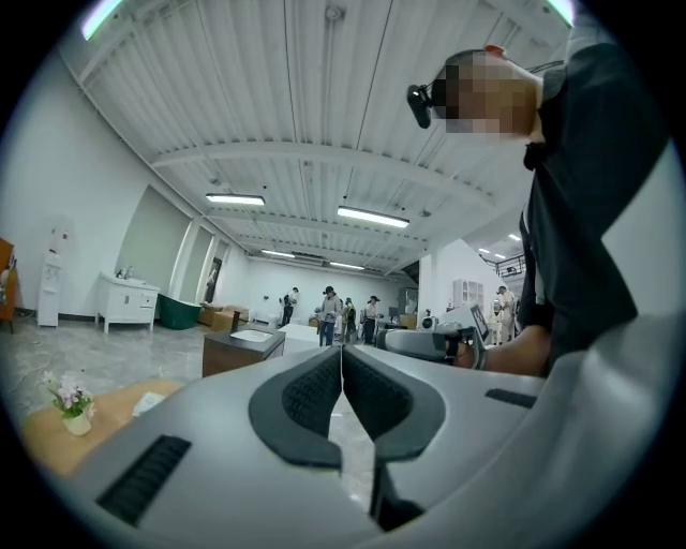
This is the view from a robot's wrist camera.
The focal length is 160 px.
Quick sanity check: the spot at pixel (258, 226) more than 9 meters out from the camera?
No
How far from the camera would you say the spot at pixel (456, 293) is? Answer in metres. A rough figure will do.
3.9 meters
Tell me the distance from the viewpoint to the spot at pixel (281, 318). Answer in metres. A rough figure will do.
4.9 meters
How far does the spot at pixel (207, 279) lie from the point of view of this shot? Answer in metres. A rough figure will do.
3.9 meters
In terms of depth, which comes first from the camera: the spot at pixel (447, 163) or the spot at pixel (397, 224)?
The spot at pixel (447, 163)
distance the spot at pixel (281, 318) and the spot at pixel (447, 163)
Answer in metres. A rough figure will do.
5.5 meters
